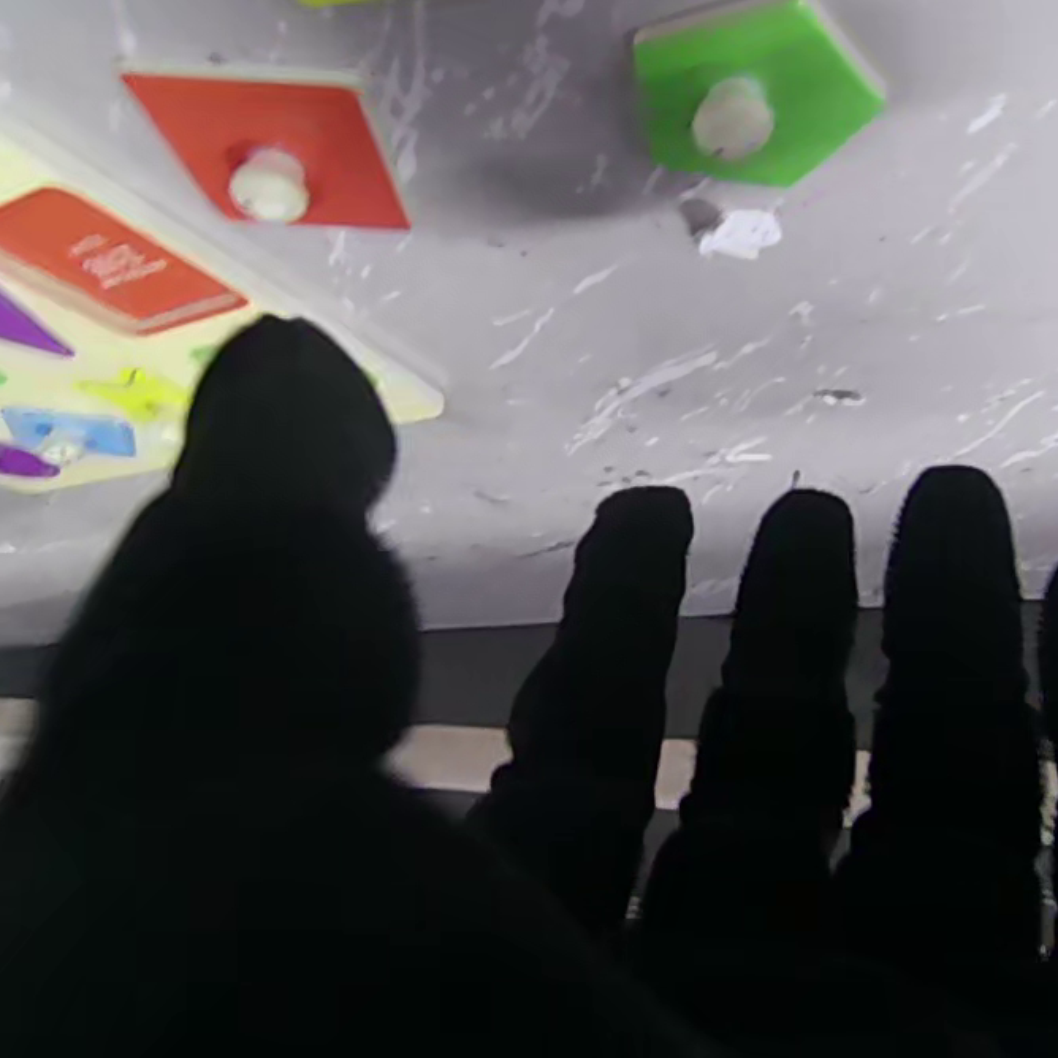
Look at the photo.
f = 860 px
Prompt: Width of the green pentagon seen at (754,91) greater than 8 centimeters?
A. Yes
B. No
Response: B

